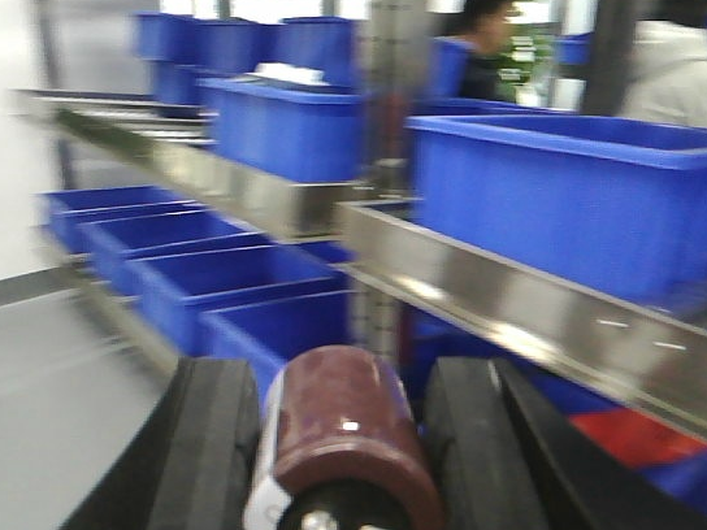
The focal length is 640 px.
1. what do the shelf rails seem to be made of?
they look like they're made of shiny metal.
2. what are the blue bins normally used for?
storing and sorting items
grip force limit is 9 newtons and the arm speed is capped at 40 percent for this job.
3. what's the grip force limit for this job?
the grip force limit is 9 newtons.
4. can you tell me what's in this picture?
a gripper holds a shiny brownish-red rounded object in front of metal shelving lined with blue bins, with people partly visible in the background.
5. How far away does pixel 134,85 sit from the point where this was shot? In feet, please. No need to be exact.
It's 8 feet away.
